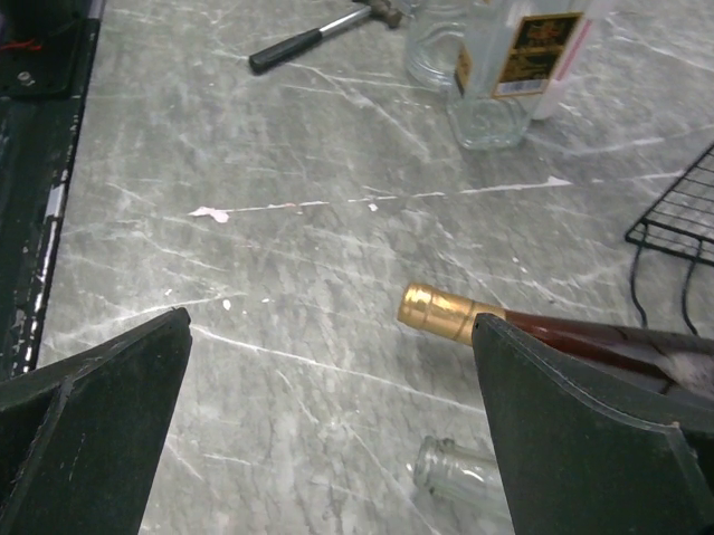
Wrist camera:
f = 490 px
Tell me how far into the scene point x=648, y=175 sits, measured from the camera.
43.4 cm
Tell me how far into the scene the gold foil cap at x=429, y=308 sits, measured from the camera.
30.1 cm
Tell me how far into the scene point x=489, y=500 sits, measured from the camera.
26.9 cm
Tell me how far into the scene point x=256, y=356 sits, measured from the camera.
34.5 cm
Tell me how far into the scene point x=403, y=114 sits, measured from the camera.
45.7 cm
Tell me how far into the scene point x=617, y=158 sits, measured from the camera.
44.2 cm
